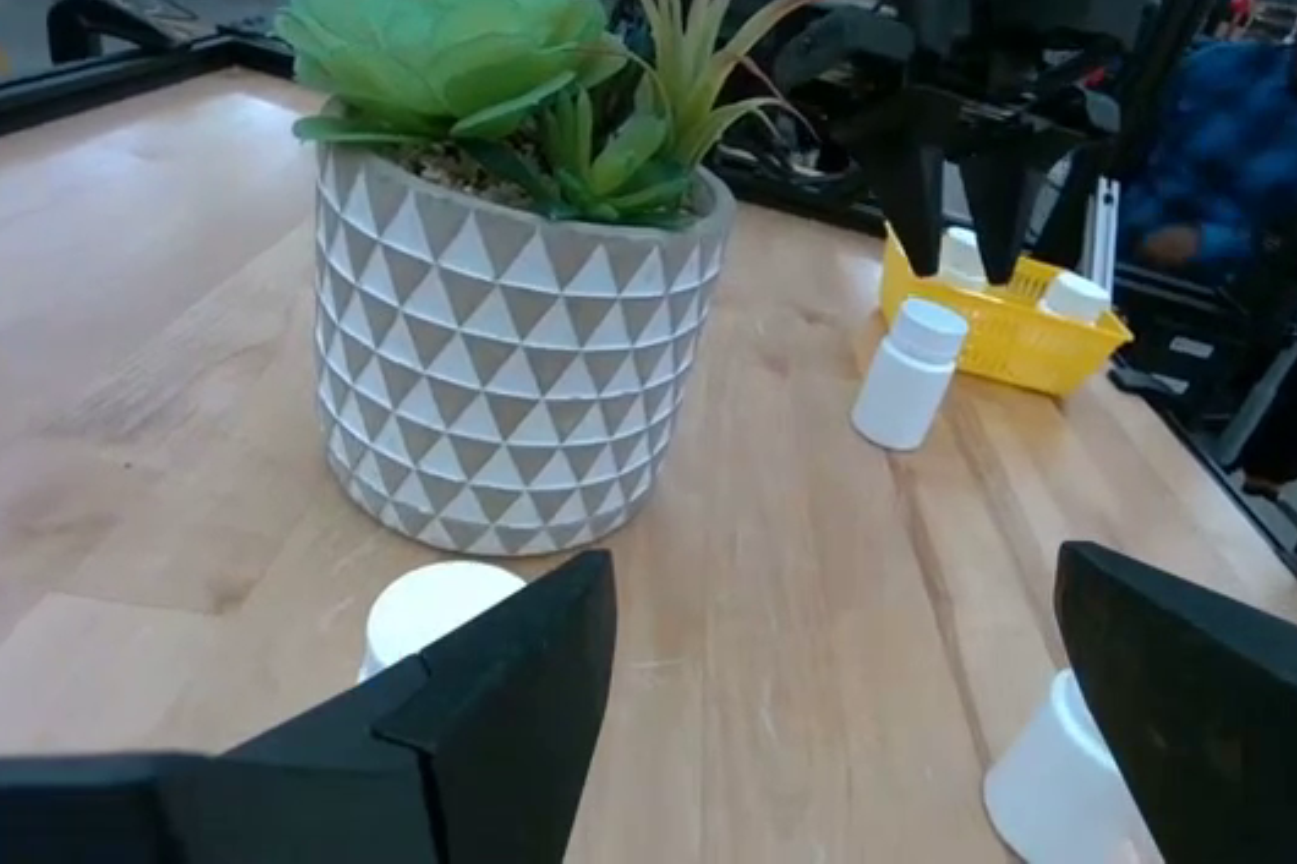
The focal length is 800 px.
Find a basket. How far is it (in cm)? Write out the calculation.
Pixel: (1036, 351)
Endpoints: (881, 286), (1118, 346)
Apparent size = √((1118 − 881)² + (346 − 286)²) = 244 px
Real size ≈ 15.4 cm
Distance = focal length × real size / apparent size = 800 × 15.4 / 244 = 50.5 cm
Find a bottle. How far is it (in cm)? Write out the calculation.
Pixel: (911, 363)
Endpoints: (877, 444), (941, 307)
Apparent size = √((941 − 877)² + (444 − 307)²) = 151 px
Real size ≈ 7.6 cm
Distance = focal length × real size / apparent size = 800 × 7.6 / 151 = 40.3 cm
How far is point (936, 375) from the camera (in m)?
0.394
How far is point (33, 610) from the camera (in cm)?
21.0
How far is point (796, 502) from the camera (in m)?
0.347
